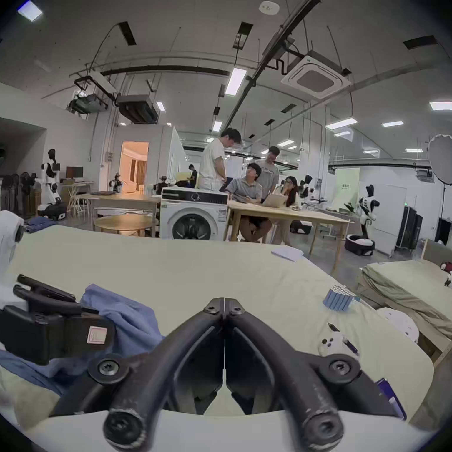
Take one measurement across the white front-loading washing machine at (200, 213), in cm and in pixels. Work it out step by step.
Actual size ≈ 58.1 cm
Opposite edges: (160, 212), (226, 215)
Size in pixels = √((226 − 160)² + (215 − 212)²) = 66 px
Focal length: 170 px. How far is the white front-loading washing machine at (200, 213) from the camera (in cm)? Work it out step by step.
Distance from the camera = focal length × actual size ÷ size in pixels = 170 × 58.1 ÷ 66 = 149.7 cm
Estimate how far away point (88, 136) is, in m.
4.007
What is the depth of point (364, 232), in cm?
291.1
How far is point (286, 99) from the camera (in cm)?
520.8
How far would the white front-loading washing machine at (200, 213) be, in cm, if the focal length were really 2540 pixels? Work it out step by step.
Distance from the camera = focal length × actual size ÷ size in pixels = 2540 × 58.1 ÷ 66 = 2236.0 cm
